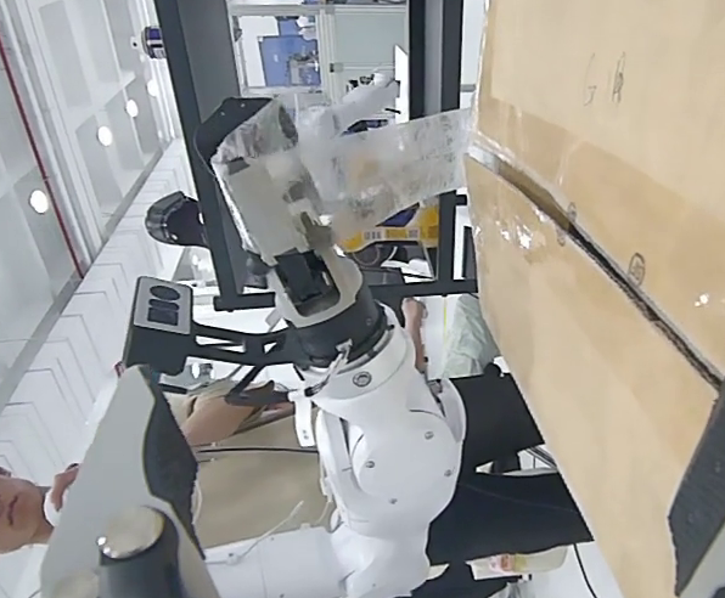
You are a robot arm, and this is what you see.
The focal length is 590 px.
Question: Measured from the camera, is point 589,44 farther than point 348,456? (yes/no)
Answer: No.

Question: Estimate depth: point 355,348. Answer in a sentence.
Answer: I'd estimate 37.4 centimeters.

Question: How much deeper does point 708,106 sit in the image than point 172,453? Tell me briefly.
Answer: Approximately 2.1 centimeters.

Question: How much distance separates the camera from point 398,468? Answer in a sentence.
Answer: Point 398,468 sits about 41.3 centimeters away.

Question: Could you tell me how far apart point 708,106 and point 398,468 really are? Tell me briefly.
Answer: About 33.7 centimeters.

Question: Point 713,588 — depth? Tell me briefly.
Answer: Around 6.5 centimeters.

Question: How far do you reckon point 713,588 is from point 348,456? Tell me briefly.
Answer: 37.6 centimeters or so.

